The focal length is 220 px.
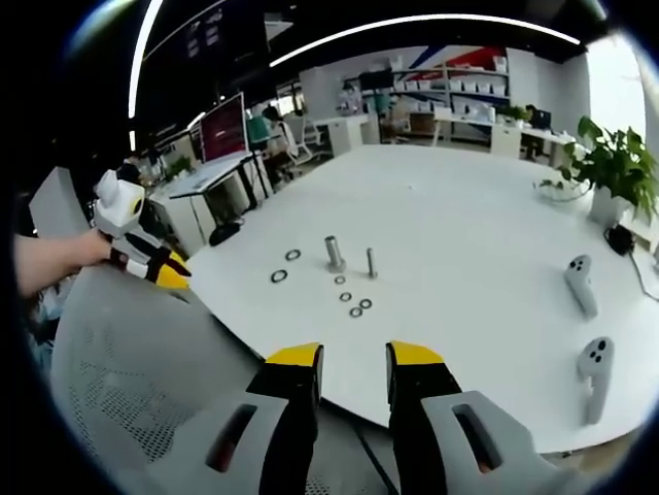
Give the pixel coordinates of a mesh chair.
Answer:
(134, 371)

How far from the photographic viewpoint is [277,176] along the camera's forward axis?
2654 mm

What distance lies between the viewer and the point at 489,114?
2.071m

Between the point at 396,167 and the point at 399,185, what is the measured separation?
7.16 inches

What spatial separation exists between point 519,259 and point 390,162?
67.5cm

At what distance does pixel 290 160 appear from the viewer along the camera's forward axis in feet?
8.868

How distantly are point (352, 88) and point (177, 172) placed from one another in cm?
423.4

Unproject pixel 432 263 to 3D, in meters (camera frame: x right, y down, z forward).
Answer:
(0.156, 0.027, 0.365)

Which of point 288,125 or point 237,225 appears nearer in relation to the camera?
point 237,225

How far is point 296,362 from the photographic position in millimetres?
85

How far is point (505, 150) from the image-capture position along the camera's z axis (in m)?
1.975

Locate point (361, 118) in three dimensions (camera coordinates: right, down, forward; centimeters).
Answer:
(30.5, -229.2, 336.4)

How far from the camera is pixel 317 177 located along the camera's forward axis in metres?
0.846

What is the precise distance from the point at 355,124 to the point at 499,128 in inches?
90.63

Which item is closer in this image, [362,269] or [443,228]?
[362,269]

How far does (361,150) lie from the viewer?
112.7 centimetres

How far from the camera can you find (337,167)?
91.4 centimetres

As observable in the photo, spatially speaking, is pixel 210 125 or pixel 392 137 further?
pixel 392 137
